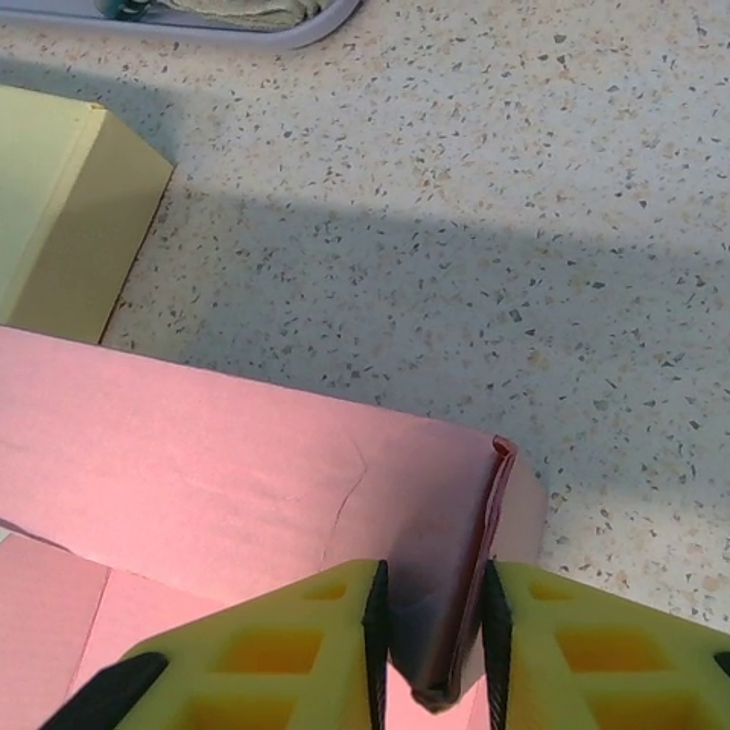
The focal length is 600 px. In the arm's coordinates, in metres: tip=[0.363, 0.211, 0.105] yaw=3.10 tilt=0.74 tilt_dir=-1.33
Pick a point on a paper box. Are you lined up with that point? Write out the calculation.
Paper box: pixel (198, 457)
Going straight down, the gripper lands at: (436, 592)
Gap right in the image ~ -0.043 m
Gap up in the image ~ 0.022 m
Image right, in the arm's axes = (cos(yaw), sin(yaw)) = (cos(3.10), sin(3.10)) = (-0.999, 0.042)
Image up, in the arm's axes = (-sin(yaw), cos(yaw)) = (-0.042, -0.999)
Move = gap right * image right + gap up * image up = -0.043 * (-0.999, 0.042) + 0.022 * (-0.042, -0.999) = (0.042, -0.024) m
Target = tip + move = (0.363, 0.211) + (0.042, -0.024) = (0.405, 0.187) m
Length of the move = sqrt(0.042**2 + (-0.024)**2) = 0.048 m
Lined up (within 0.02 m)? 0.048 >= 0.02, so no
